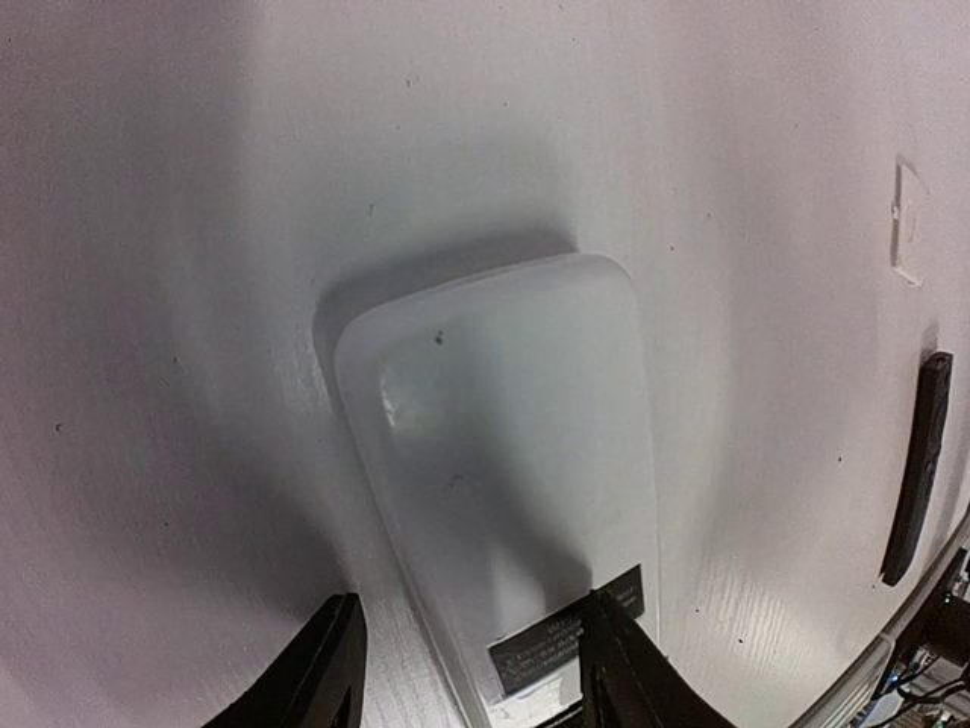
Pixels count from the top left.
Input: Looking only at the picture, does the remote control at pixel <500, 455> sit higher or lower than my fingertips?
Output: The remote control at pixel <500, 455> is higher in the picture.
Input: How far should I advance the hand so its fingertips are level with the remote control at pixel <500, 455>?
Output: Approximately 0.5 centimeters.
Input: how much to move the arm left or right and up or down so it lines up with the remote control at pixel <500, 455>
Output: Move the gripper 0.5 centimeters right and 3.8 centimeters up.
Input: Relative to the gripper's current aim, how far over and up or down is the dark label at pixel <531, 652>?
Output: 1.3 centimeters right and 0.7 centimeters down.
